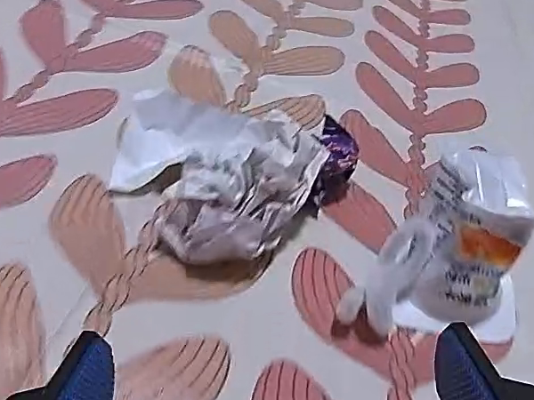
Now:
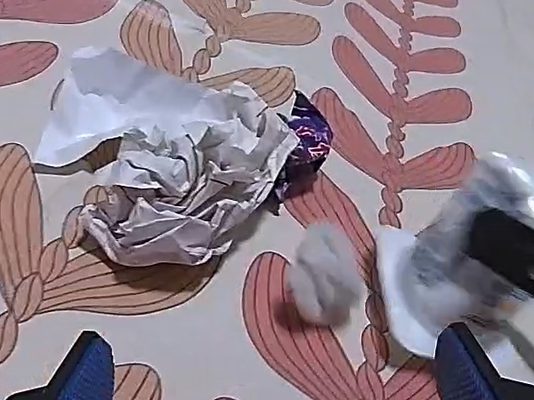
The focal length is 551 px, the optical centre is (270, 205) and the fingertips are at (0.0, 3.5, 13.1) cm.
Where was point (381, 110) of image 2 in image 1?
[402, 125]
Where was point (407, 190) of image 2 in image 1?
[428, 191]
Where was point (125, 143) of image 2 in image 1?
[186, 166]
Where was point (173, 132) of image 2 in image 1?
[224, 154]
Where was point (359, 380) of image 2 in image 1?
[392, 343]
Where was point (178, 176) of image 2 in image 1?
[232, 187]
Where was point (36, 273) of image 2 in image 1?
[121, 274]
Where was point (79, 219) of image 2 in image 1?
[153, 229]
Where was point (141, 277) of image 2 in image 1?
[208, 272]
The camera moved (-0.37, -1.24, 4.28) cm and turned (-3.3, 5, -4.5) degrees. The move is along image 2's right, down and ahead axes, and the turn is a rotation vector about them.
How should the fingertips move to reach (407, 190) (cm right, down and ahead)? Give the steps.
Match in image 1: (428, 191)
Lens distortion: too large to triangulate
Estimated depth: about 26.4 cm
Right of the camera = (x - centre x) * depth / focal length = (407 - 270) * 26.4 / 551 = 6.6 cm
Down from the camera = (y - centre y) * depth / focal length = (190 - 205) * 26.4 / 551 = -0.7 cm
Offset = (right, down, depth) - fingertips = (6.6, -0.7, 26.4) - (0.0, 3.5, 13.1) = (6.6, -4.2, 13.3) cm
If I closed now, would that point be between the fingertips? no
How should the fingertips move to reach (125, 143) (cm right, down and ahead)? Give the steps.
Match in image 1: (186, 166)
Lens distortion: small
Corrected for the turn = (186, 166) rotated by (3.3, -5, 4.5) degrees = (140, 124)
Shift in y = 124 - 143 = -19 px
Pixels from centre = 124 - 205 = -81 px
Depth = (focal length * move down - pixels from centre * move ahead) / shift = (551 * (-1.24) - (-81) * 4.28) / (-19) = (-683.24 - (-346.68)) / (-19) = -336.56 / (-19) = 17.7 cm
Right of the camera = (x - centre x) * depth / focal length = (125 - 270) * 17.7 / 551 = -4.7 cm
Down from the camera = (y - centre y) * depth / focal length = (143 - 205) * 17.7 / 551 = -2.0 cm
Offset = (right, down, depth) - fingertips = (-4.7, -2.0, 17.7) - (0.0, 3.5, 13.1) = (-4.7, -5.5, 4.6) cm
If I closed now, would that point be between the fingertips? no
